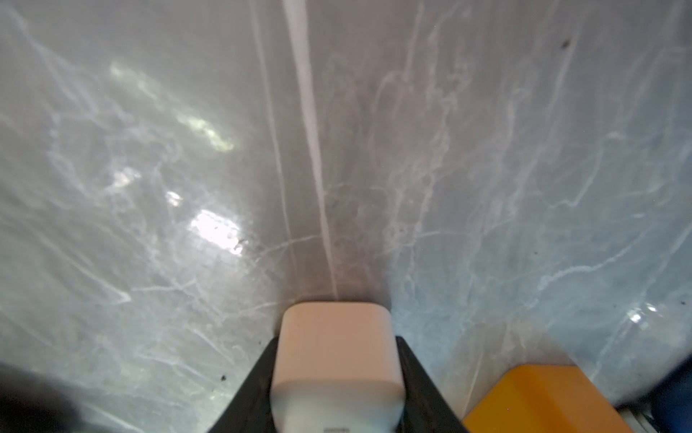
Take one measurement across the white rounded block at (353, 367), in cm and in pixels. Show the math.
Actual size: about 3.7 cm
Opposite edges: (274, 367), (400, 367)
Apparent size = 400 - 274 = 126 px
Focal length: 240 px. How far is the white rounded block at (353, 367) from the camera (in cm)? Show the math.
Distance = focal length * actual size / apparent size = 240 * 3.7 / 126 = 7.0 cm
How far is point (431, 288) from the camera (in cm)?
9.0
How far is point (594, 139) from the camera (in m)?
0.070
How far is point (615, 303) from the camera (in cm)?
10.9
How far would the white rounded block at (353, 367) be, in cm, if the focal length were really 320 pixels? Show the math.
Distance = focal length * actual size / apparent size = 320 * 3.7 / 126 = 9.4 cm
